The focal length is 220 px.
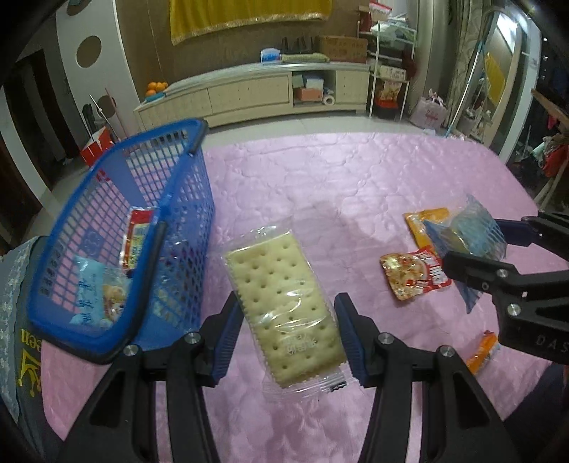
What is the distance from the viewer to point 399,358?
6.1 cm

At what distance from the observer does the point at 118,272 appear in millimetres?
201

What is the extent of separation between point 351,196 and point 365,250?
0.093 m

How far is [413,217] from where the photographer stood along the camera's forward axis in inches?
10.52

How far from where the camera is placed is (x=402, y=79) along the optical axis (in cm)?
112.0

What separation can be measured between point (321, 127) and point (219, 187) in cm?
122.1

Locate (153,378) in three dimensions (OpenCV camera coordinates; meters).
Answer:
(-0.051, 0.053, 0.058)

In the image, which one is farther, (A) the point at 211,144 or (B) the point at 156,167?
(A) the point at 211,144

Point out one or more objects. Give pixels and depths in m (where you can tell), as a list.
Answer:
- blue basket (178,214)
- light blue packet (94,299)
- grey-blue box (121,237): 0.249 m
- long cabinet (249,93): 1.213 m
- red snack packet (414,274): 0.218 m
- clear-wrapped cracker pack (285,306)

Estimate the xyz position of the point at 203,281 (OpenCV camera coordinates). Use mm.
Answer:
(-96, 49, 232)

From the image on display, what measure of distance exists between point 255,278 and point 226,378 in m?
0.134

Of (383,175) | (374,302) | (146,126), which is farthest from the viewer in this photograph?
(146,126)

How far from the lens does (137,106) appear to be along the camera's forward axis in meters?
1.290

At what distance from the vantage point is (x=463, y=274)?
9.6cm

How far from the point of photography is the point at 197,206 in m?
0.213

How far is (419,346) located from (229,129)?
1.581 meters

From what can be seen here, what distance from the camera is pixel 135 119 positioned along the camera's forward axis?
137.8 cm

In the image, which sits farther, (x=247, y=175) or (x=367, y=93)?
(x=367, y=93)
